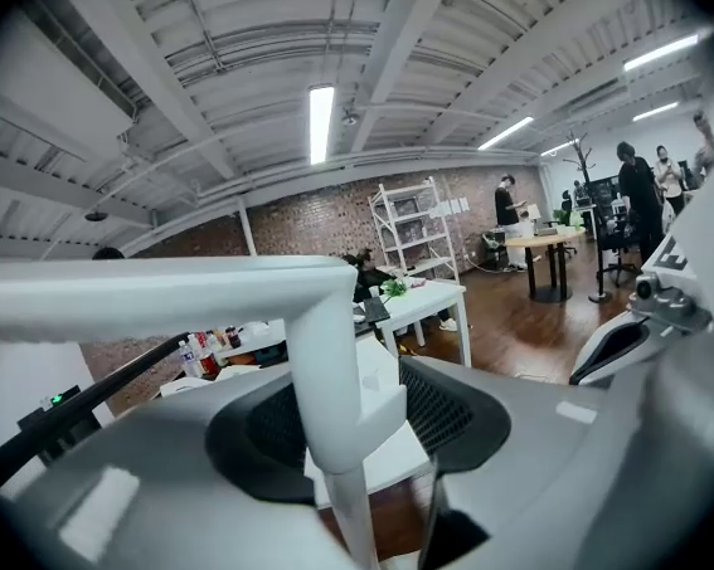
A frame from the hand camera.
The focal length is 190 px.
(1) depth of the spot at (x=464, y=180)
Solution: 3.71 metres
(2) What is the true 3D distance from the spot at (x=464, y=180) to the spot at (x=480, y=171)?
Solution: 0.75 metres
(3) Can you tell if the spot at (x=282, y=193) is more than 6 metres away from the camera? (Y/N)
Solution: N
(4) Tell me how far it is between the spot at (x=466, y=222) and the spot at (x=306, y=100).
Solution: 3.89 metres
